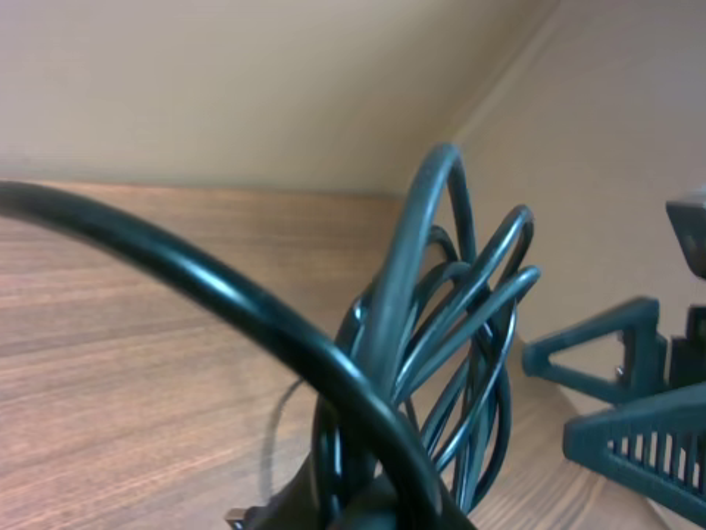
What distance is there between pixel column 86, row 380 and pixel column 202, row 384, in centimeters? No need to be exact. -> 11 centimeters
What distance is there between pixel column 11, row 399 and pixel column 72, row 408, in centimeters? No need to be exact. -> 5 centimeters
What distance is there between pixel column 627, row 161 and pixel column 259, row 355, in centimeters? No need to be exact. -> 65 centimeters
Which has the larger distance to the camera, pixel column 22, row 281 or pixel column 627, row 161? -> pixel column 627, row 161
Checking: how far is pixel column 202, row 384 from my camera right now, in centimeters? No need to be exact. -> 50 centimeters
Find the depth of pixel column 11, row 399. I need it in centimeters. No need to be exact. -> 40 centimeters
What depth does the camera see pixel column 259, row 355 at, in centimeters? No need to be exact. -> 56 centimeters
